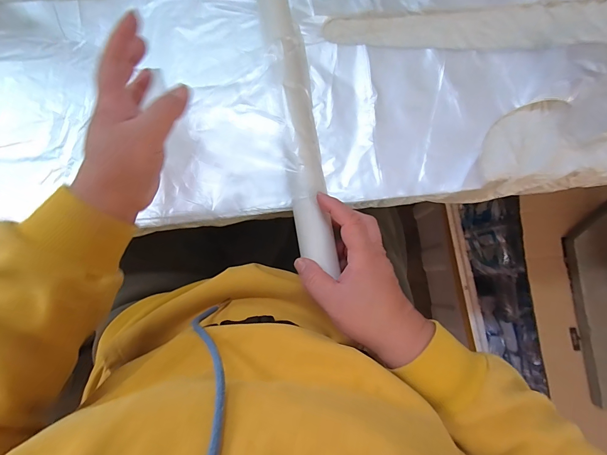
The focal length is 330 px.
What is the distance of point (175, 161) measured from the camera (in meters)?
0.371

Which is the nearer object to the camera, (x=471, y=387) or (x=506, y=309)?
(x=471, y=387)

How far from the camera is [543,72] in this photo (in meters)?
0.397

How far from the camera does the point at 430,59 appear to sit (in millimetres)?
414

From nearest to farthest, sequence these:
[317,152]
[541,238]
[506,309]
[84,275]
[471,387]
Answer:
[84,275] < [471,387] < [317,152] < [541,238] < [506,309]

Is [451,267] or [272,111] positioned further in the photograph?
[451,267]

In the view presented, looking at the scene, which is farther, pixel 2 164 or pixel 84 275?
pixel 2 164

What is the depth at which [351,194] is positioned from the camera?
1.237 ft

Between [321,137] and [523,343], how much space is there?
0.675 metres

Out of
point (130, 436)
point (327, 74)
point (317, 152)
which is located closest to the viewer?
point (130, 436)

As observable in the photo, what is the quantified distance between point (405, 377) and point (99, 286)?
0.266 meters

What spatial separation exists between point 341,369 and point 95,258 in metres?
0.214

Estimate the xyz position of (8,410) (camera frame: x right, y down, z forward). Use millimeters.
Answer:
(-206, 127, 219)

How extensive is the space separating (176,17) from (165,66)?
0.235ft

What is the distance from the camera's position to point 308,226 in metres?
0.343

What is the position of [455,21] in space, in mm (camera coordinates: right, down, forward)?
(197, -270, 429)

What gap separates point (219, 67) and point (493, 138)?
1.133ft

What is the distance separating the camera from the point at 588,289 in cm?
62.8

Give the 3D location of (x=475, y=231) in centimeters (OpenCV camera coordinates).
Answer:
(38.2, 0.8, 74.7)

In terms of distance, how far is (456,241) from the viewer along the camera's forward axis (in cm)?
78.6

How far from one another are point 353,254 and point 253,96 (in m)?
0.217

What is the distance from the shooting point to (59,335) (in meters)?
0.236

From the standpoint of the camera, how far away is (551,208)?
0.642 meters
